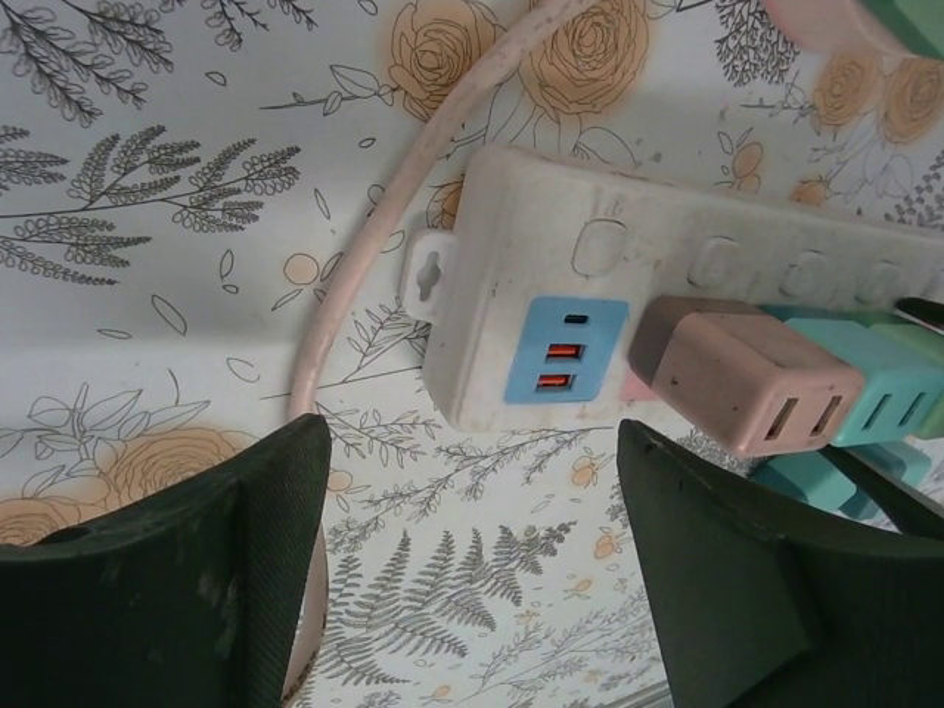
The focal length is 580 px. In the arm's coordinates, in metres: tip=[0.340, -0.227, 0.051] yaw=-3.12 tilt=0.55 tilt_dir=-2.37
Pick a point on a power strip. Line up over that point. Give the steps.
Power strip: at (558, 244)
Spot straight below the gripper: (450, 400)
Offset right in the picture: about 0.029 m
Offset up in the picture: about 0.042 m
Picture right, in the arm's axes = (cos(yaw), sin(yaw)) = (cos(-3.12), sin(-3.12)) = (-1.000, -0.022)
Picture up, in the arm's axes = (-sin(yaw), cos(yaw)) = (0.022, -1.000)
Move = offset right * picture right + offset up * picture up = 0.029 * (-1.000, -0.022) + 0.042 * (0.022, -1.000) = (-0.028, -0.043) m
Target = tip + move = (0.340, -0.227) + (-0.028, -0.043) = (0.312, -0.270) m
Distance to move = sqrt((-0.028)^2 + (-0.043)^2) = 0.051 m
Lined up already (within 0.02 m)? 0.051 >= 0.02, so no
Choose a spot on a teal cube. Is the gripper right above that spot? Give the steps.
Teal cube: at (903, 390)
Spot straight below the gripper: (450, 400)
Offset right in the picture: about 0.117 m
Offset up in the picture: about 0.000 m
Picture right, in the arm's axes = (cos(yaw), sin(yaw)) = (cos(-3.12), sin(-3.12)) = (-1.000, -0.022)
Picture up, in the arm's axes = (-sin(yaw), cos(yaw)) = (0.022, -1.000)
Move = offset right * picture right + offset up * picture up = 0.117 * (-1.000, -0.022) + 0.000 * (0.022, -1.000) = (-0.117, -0.003) m
Target = tip + move = (0.340, -0.227) + (-0.117, -0.003) = (0.223, -0.230) m
Distance to move = sqrt((-0.117)^2 + (-0.003)^2) = 0.117 m
Lined up (within 0.02 m)? 0.117 >= 0.02, so no
